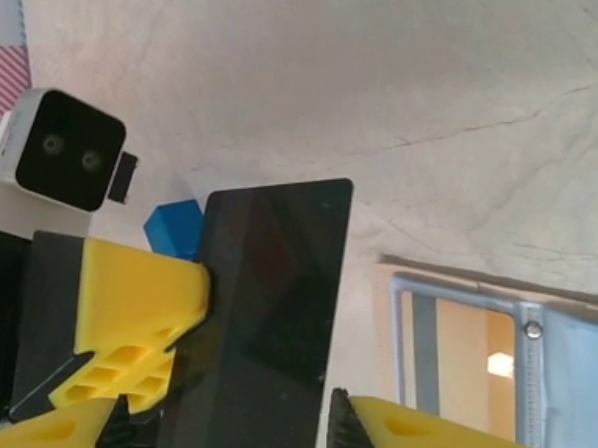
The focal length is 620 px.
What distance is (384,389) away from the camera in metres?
0.324

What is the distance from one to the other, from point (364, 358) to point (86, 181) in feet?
0.572

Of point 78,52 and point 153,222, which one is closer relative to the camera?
point 153,222

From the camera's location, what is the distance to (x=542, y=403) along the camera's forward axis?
0.252 m

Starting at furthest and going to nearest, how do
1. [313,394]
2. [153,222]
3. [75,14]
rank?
[75,14], [153,222], [313,394]

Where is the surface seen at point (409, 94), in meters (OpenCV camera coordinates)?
(0.048, -0.058, 0.277)

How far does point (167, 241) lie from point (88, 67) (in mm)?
226

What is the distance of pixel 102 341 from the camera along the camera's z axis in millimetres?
164

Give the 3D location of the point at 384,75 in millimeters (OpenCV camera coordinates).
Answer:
(39, -68, 286)

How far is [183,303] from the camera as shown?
171mm

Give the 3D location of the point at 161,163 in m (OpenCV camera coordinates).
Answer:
(-0.106, -0.047, 0.462)

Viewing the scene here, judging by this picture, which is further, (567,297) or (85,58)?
(85,58)

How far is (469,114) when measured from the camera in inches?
10.14

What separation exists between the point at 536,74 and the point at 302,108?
5.10 inches

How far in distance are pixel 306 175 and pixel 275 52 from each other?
0.071 metres

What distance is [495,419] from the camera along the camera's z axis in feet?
0.883

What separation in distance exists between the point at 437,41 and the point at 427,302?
0.115 m

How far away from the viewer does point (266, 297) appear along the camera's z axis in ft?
0.527

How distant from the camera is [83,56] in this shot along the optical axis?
21.29 inches

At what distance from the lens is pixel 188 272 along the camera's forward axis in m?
0.175

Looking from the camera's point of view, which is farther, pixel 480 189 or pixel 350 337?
pixel 350 337

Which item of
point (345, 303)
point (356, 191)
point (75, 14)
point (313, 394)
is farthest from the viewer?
point (75, 14)

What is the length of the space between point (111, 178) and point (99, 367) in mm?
95
